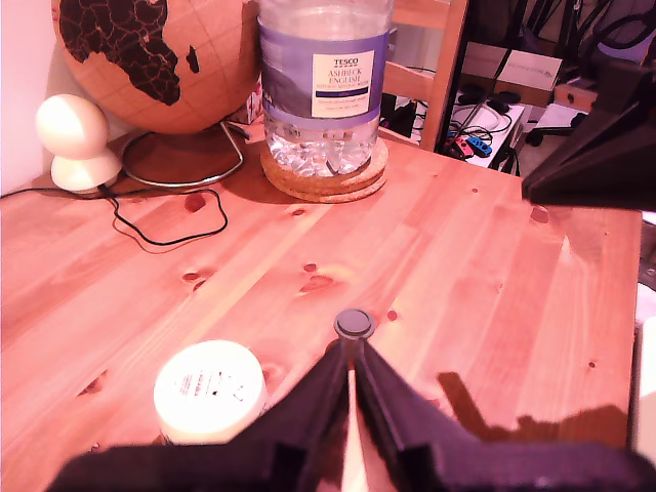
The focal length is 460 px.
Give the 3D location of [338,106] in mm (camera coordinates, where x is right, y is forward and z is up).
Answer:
(-1, 548, 176)

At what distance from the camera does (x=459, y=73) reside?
1008 mm

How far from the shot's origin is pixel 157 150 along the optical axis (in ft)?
2.346

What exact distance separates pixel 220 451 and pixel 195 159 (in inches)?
27.37

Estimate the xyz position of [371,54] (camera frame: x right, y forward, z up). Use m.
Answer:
(0.036, 0.527, 0.227)

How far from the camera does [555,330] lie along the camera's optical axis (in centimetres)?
48.1

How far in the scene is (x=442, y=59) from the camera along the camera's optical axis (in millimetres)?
924

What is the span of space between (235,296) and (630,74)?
0.394 metres

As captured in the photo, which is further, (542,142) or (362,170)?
(542,142)

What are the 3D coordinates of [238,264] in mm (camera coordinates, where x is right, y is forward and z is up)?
(-116, 534, -11)

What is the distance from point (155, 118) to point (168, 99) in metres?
0.042

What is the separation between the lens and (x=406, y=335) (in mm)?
467

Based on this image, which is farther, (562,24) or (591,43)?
(562,24)

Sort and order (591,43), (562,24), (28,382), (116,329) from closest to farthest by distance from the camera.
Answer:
(28,382), (116,329), (591,43), (562,24)

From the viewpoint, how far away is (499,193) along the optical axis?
0.676 m

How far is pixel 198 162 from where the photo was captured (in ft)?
2.276

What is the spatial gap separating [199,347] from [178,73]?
1.097ft

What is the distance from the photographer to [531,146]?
2.364 metres

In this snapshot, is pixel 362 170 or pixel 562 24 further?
pixel 562 24

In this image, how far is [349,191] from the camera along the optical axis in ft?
2.082

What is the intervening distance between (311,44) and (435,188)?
0.277 meters

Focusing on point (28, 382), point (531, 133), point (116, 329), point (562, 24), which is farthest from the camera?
point (562, 24)

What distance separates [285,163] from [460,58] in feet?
1.820
